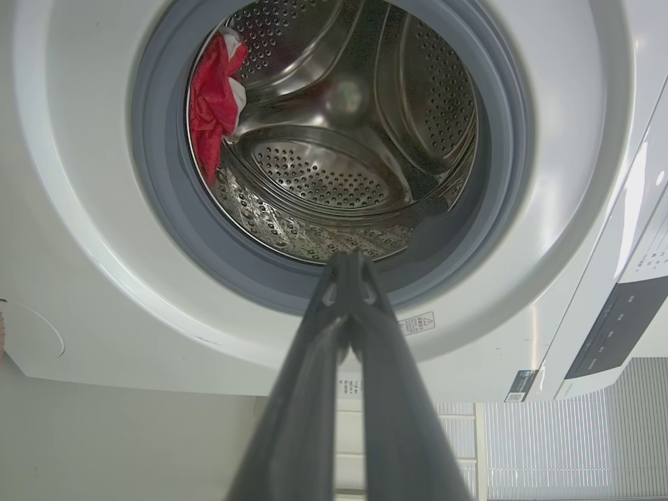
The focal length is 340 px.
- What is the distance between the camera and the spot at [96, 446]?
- 68.6 centimeters.
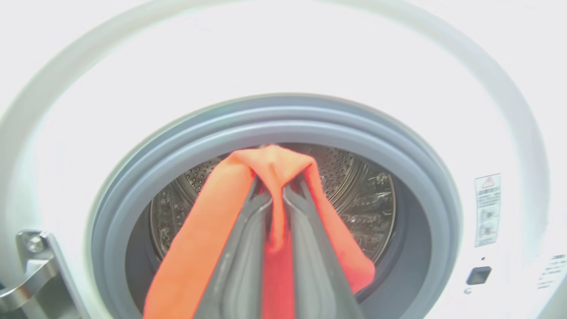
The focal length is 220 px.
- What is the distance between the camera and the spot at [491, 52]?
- 13.3 centimeters.
